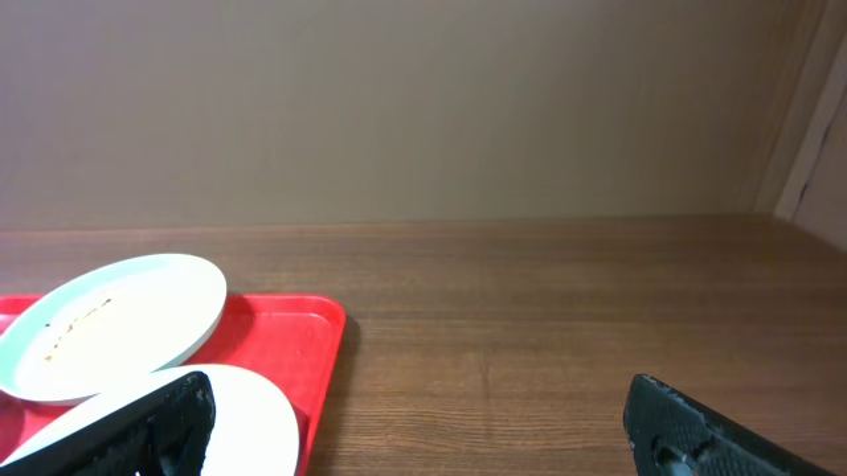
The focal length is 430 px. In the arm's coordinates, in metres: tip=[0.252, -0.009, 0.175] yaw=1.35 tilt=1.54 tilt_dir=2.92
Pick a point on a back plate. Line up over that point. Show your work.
Back plate: at (113, 324)
Where the gripper would land: below the picture
Error right in the picture ≈ -0.296 m
Error up in the picture ≈ 0.255 m
Picture right, in the arm's axes = (cos(yaw), sin(yaw)) = (cos(1.35), sin(1.35)) = (0.219, 0.976)
Picture up, in the arm's axes = (-sin(yaw), cos(yaw)) = (-0.976, 0.219)
Move = error right × picture right + error up × picture up = -0.296 × (0.219, 0.976) + 0.255 × (-0.976, 0.219) = (-0.314, -0.233) m
Goal = tip + move = (0.252, -0.009) + (-0.314, -0.233) = (-0.062, -0.242) m
Distance to move = √((-0.314)² + (-0.233)²) = 0.391 m
Already lined up (within 0.02 m)? 0.391 ≥ 0.02, so no
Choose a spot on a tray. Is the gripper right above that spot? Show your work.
Tray: at (298, 329)
Where the gripper would land: below the picture
Error right in the picture ≈ -0.117 m
Error up in the picture ≈ 0.252 m
Picture right, in the arm's axes = (cos(yaw), sin(yaw)) = (cos(1.35), sin(1.35)) = (0.219, 0.976)
Picture up, in the arm's axes = (-sin(yaw), cos(yaw)) = (-0.976, 0.219)
Move = error right × picture right + error up × picture up = -0.117 × (0.219, 0.976) + 0.252 × (-0.976, 0.219) = (-0.272, -0.059) m
Goal = tip + move = (0.252, -0.009) + (-0.272, -0.059) = (-0.020, -0.068) m
Distance to move = √((-0.272)² + (-0.059)²) = 0.278 m
Lined up (within 0.02 m)? 0.278 ≥ 0.02, so no
